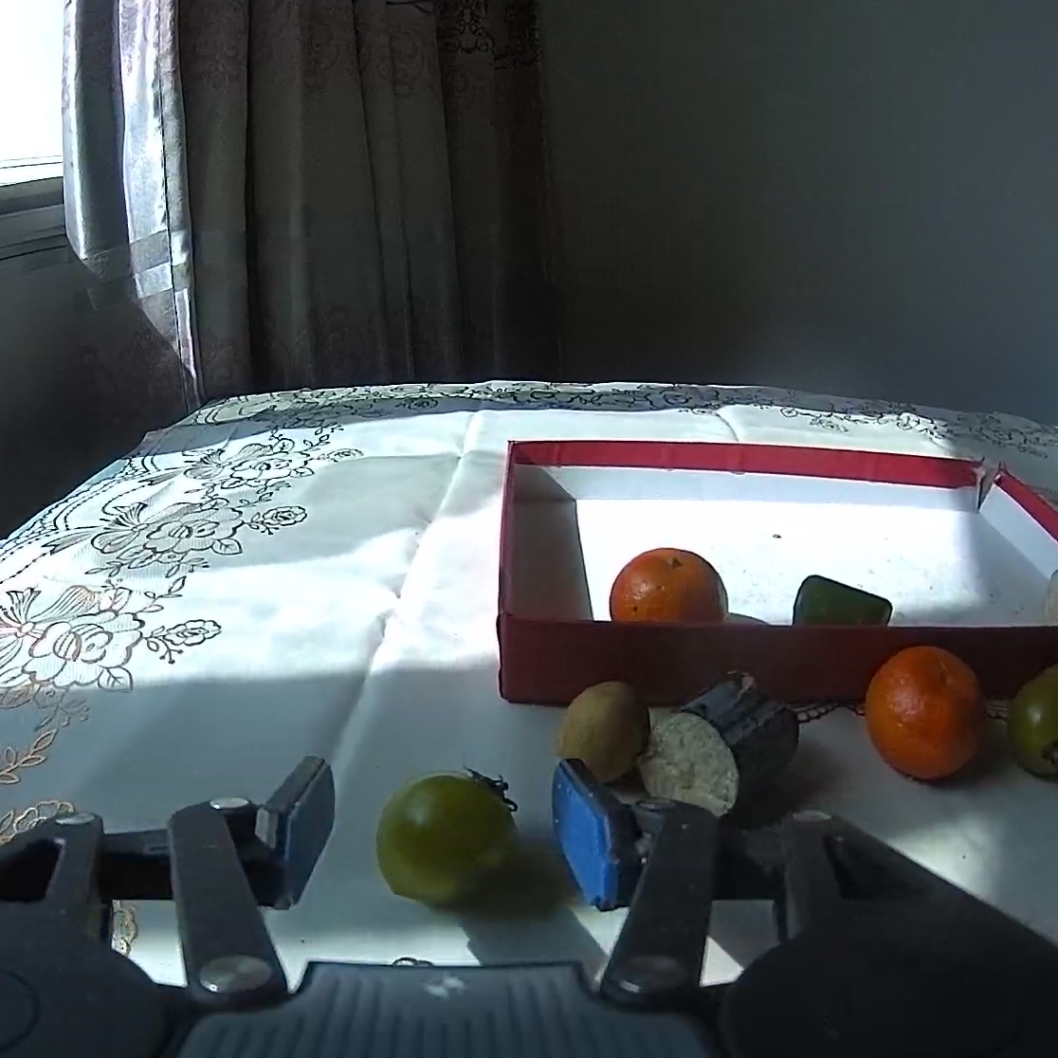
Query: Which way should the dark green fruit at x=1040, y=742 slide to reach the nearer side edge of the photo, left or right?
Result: Right.
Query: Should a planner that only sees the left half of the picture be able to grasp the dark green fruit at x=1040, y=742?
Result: No.
